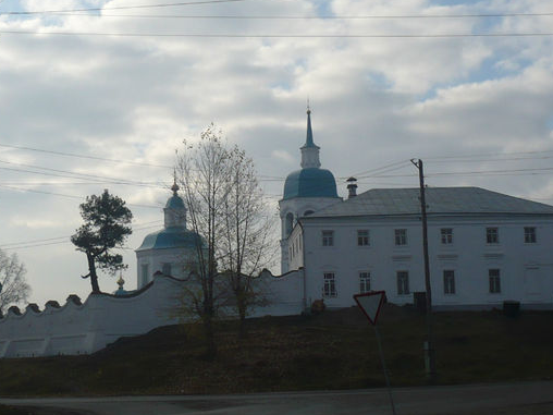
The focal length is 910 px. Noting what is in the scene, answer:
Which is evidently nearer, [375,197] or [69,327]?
[69,327]

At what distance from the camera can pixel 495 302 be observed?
62.2 meters

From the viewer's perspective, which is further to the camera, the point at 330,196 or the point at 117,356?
the point at 330,196

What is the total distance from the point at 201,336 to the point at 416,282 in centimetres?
1928

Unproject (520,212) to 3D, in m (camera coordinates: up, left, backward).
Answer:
(-0.36, -16.74, -63.61)

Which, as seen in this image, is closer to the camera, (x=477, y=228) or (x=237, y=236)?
(x=237, y=236)

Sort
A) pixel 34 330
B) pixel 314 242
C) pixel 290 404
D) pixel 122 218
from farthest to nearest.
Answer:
pixel 122 218 → pixel 314 242 → pixel 34 330 → pixel 290 404

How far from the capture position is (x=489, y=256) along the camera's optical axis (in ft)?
206

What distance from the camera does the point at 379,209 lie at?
209 ft

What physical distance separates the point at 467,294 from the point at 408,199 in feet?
26.2

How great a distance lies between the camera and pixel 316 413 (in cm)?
2176

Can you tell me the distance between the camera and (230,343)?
47.9 metres

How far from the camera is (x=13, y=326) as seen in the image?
171 feet

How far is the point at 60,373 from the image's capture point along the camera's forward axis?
4323 centimetres

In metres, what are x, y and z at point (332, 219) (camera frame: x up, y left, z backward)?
(-0.81, -3.78, -62.10)

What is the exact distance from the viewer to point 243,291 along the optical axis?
154 feet

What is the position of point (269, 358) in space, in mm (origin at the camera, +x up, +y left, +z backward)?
(-7154, 350, -43202)

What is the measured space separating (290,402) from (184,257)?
35.1m

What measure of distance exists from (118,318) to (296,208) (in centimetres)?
2965

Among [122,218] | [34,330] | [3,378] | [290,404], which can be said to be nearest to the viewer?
[290,404]

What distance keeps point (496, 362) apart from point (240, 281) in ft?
43.9

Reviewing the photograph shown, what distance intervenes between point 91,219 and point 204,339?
2841 centimetres

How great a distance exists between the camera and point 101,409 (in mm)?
26844
